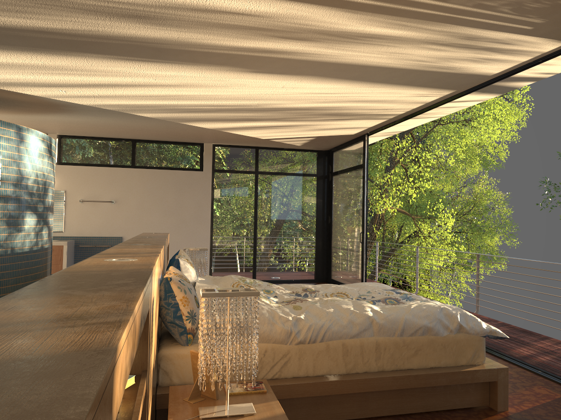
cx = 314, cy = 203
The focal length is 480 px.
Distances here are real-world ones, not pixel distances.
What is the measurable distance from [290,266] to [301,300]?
18.7 ft

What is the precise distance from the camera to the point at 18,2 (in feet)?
5.90

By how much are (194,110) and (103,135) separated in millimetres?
4220

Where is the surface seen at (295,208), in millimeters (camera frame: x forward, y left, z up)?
(8969, 359, -99)

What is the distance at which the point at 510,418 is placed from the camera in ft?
9.51

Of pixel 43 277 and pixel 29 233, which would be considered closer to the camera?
pixel 29 233

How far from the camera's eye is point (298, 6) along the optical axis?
2.17 m

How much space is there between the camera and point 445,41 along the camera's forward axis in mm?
3018

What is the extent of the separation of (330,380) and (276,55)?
190 centimetres

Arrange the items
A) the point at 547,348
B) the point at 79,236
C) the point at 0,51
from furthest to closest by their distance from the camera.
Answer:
1. the point at 79,236
2. the point at 547,348
3. the point at 0,51

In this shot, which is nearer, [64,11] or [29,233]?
[64,11]

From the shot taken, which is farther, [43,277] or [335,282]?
[335,282]

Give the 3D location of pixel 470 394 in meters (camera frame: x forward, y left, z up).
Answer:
(3.04, -0.98, -1.20)

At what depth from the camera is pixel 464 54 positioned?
342cm

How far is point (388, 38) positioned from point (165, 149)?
248 inches

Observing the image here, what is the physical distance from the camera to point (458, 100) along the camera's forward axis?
5.43 m

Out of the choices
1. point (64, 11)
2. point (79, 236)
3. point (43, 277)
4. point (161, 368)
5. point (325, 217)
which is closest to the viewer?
point (64, 11)

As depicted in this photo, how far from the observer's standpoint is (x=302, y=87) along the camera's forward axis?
12.4 ft

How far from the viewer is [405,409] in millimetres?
2920

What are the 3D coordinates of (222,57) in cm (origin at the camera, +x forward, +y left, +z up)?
(276, 52, 83)

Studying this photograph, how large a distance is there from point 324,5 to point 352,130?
15.0ft

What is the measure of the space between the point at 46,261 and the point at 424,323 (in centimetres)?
264

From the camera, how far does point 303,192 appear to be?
29.6ft
